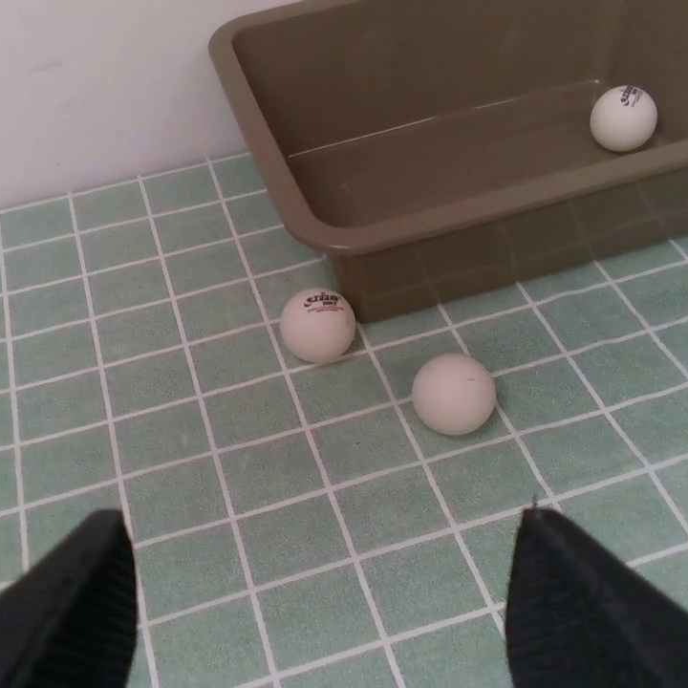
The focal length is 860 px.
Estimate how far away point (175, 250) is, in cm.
53.7
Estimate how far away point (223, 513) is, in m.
0.407
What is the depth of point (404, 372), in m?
0.457
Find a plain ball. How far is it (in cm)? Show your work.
Position in the image: (454, 383)
Edges: (412, 394), (495, 394)
Span in the image = 495 − 412 = 83 px
True span ≈ 3.9 cm
Distance = focal length × true span ÷ span in the image = 860 × 3.9 ÷ 83 = 40.4 cm
